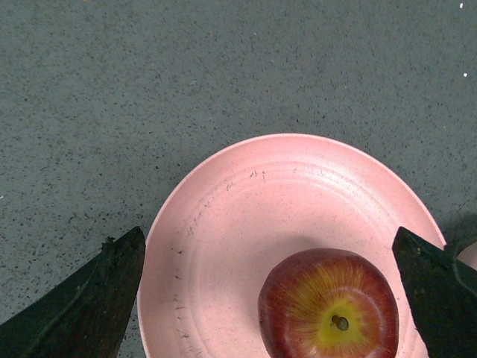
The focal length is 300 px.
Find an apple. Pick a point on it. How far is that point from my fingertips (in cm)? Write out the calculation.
Where the fingertips would meet: pixel (268, 237), depth ≈ 10.2 cm
Apple: pixel (326, 302), depth ≈ 15.3 cm
Forward = object depth - fingertip depth = 15.3 - 10.2 = 5.1 cm
Right of the fingertips ≈ 3.6 cm
Down from the fingertips ≈ 4.3 cm
Distance = sqrt(forward^2 + right^2 + down^2) = sqrt(5.1^2 + 3.6^2 + 4.3^2) = 7.6 cm
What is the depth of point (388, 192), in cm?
24.0
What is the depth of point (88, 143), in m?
0.257
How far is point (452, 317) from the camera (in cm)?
7.5
